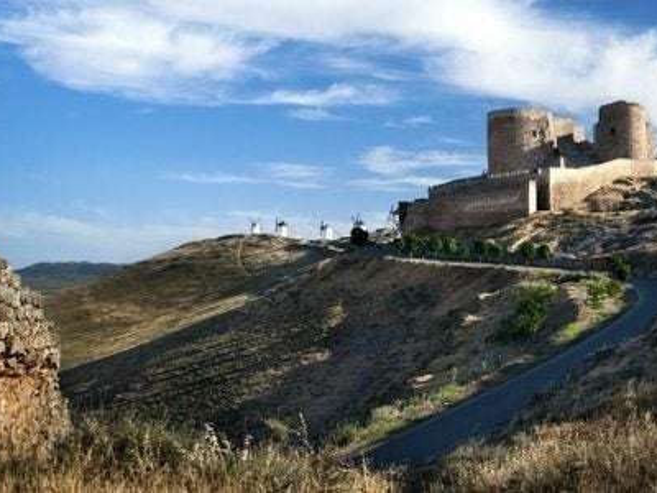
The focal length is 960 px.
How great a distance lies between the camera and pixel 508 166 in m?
74.8

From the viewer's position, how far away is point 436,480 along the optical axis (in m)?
11.3

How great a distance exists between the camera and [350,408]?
103 feet

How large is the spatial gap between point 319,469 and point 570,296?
2848cm

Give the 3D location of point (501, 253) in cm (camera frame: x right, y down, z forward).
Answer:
(953, 41, 5209)

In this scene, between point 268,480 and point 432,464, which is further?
point 432,464

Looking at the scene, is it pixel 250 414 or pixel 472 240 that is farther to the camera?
pixel 472 240

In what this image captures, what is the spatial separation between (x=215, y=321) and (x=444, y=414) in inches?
1405

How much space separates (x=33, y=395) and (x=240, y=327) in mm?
41599

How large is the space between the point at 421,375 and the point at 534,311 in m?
5.58

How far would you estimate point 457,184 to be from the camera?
2775 inches

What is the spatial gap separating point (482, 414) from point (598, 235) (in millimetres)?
37743

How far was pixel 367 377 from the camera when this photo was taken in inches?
1419

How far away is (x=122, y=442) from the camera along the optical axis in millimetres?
8730

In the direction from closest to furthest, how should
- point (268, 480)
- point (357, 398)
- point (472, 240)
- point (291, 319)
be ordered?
1. point (268, 480)
2. point (357, 398)
3. point (291, 319)
4. point (472, 240)

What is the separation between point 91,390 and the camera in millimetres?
44672

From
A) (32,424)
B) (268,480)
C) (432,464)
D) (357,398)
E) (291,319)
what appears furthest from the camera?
(291,319)

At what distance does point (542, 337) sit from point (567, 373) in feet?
28.1

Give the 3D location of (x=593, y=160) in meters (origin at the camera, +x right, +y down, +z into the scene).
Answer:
(21.56, -7.02, 76.49)

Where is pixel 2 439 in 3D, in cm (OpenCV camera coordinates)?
(-322, 191, 975)

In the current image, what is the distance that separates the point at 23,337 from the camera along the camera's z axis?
10.8m

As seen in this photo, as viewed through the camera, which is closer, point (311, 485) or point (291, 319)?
point (311, 485)

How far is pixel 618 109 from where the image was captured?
73769 millimetres
